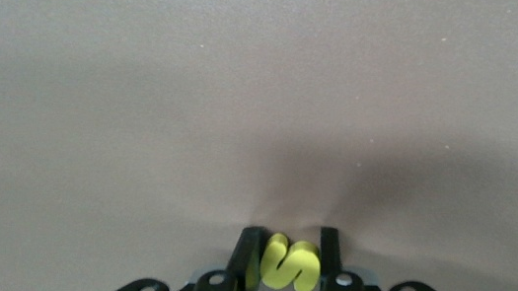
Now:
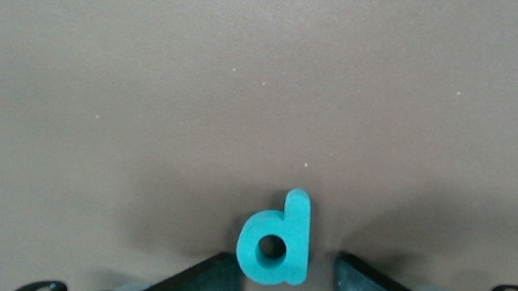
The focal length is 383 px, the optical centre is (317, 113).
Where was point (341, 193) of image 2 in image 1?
out of view
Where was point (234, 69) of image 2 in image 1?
out of view
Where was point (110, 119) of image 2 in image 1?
out of view
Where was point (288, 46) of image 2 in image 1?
out of view
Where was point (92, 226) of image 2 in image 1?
out of view
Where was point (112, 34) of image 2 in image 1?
out of view
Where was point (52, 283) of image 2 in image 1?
on the gripper
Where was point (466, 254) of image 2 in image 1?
out of view
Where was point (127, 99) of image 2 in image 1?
out of view
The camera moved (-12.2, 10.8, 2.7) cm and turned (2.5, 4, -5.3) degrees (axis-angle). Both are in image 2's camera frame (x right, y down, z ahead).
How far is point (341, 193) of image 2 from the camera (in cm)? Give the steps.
Same point in image 1: out of view, so can't triangulate
Estimated depth: about 13.6 cm
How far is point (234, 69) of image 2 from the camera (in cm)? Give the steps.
Same point in image 1: out of view, so can't triangulate
Estimated depth: about 13.2 cm
